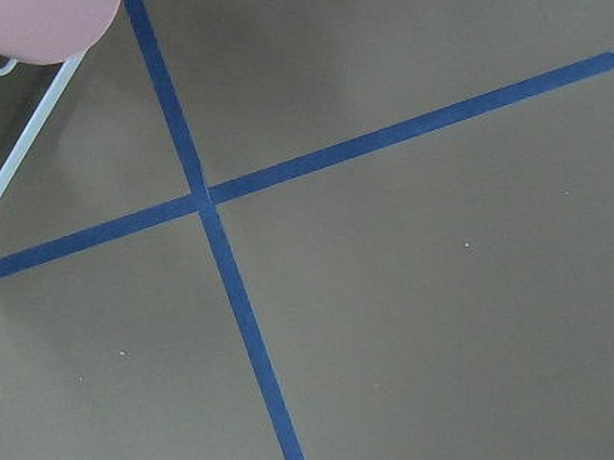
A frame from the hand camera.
How far into the scene is the point at (190, 141), counting from the camera? 37.2cm
In this picture, how far from the camera is the point at (174, 221)? 37.3cm
For this image, determine the depth of the point at (54, 226). 37.3cm
The point at (500, 331) is how far from the camera? 37.7cm
how about the point at (224, 429), is it farther than 23cm from the camera yep
Depth reading at the point at (245, 309)? 37.5cm
